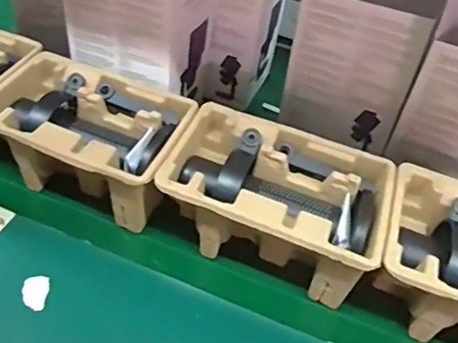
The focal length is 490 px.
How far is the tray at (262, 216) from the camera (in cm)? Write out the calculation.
Endpoints: (154, 175), (383, 255)
Physical size ≈ 26.7 cm
Size in the image = √((383 − 154)² + (255 − 175)²) = 243 px
Depth = focal length × physical size ÷ size in the image = 490 × 26.7 ÷ 243 = 53.8 cm
